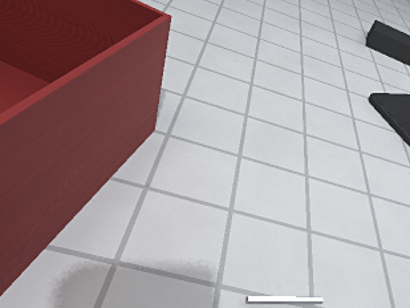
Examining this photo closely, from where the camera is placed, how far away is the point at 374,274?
20.5 centimetres

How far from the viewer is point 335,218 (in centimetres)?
23.4

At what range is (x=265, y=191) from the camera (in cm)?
23.9

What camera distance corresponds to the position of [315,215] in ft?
0.762

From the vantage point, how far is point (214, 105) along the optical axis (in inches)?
11.84

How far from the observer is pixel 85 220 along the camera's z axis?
196 mm

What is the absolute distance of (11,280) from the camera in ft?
0.538

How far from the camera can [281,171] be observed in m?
0.258
